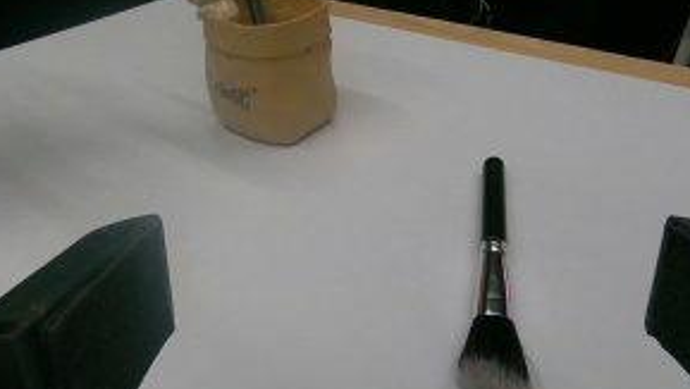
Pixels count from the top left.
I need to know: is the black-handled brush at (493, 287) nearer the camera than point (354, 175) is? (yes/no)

yes

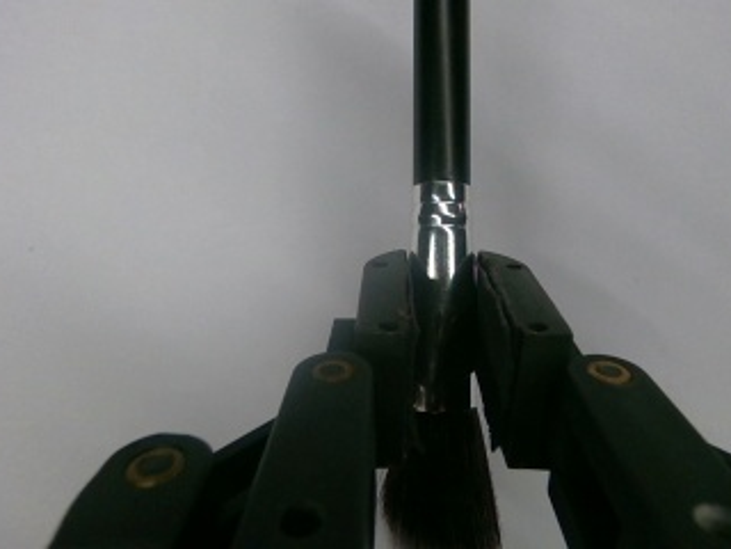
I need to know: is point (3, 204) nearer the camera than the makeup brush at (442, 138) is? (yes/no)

no

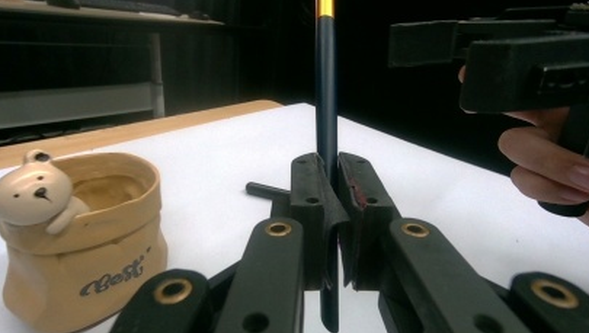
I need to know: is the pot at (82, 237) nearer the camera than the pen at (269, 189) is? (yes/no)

yes

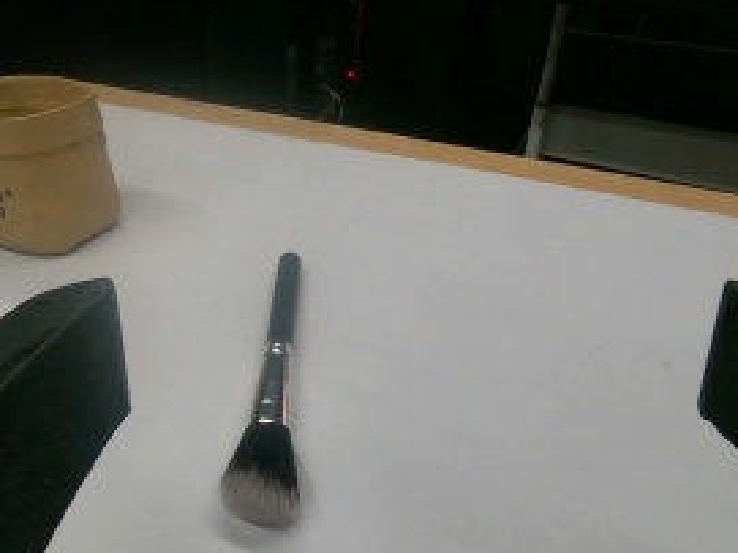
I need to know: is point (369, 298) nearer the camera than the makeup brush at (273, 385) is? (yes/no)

no

